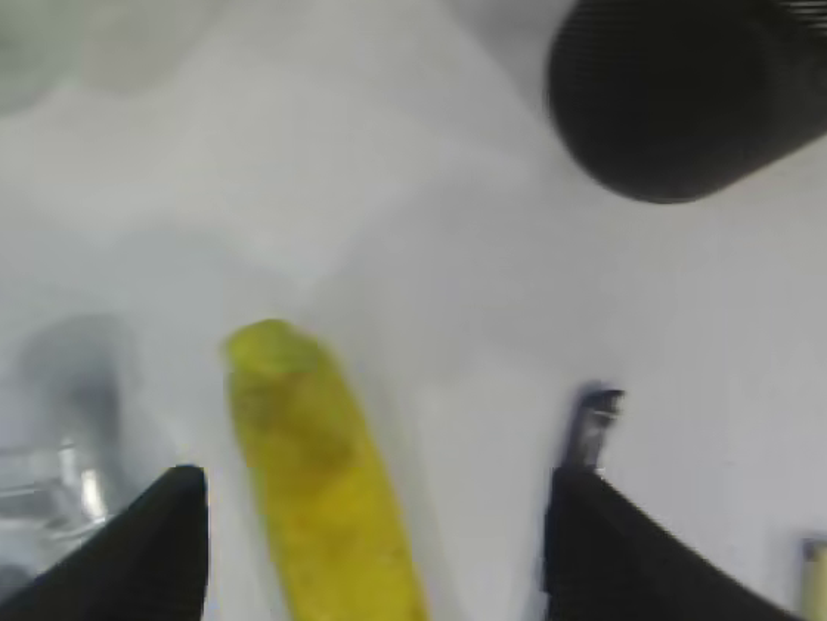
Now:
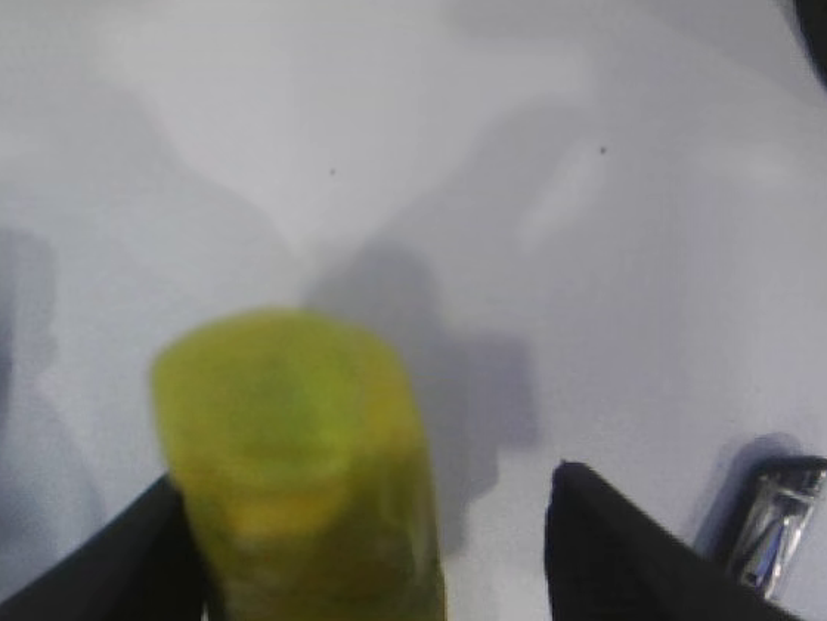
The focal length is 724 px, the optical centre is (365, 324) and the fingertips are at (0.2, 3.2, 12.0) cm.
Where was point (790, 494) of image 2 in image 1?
[603, 414]
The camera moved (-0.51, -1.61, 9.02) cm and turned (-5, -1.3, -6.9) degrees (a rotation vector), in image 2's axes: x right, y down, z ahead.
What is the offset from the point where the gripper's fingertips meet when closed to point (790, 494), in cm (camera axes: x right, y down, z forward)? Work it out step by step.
Match in image 1: (603, 414)
Lens distortion: small
Without the rotation = (603, 414) rotated by (5, 1.3, 6.9) degrees = (610, 380)
Shift in x = 610 - 790 = -180 px
Pixels from centre = 610 - 365 = 245 px
Depth = (focal length * move right - pixels from centre * move ahead) / shift = (724 * (-0.51) - 245 * 9.02) / (-180) = (-369.24 - 2209.9) / (-180) = -2579.14 / (-180) = 14.3 cm
Right of the camera = (x - centre x) * depth / focal length = (790 - 365) * 14.3 / 724 = 8.4 cm
Down from the camera = (y - centre y) * depth / focal length = (494 - 324) * 14.3 / 724 = 3.4 cm
Offset = (right, down, depth) - fingertips = (8.4, 3.4, 14.3) - (0.2, 3.2, 12.0) = (8.2, 0.2, 2.3) cm
Between the fingers? no
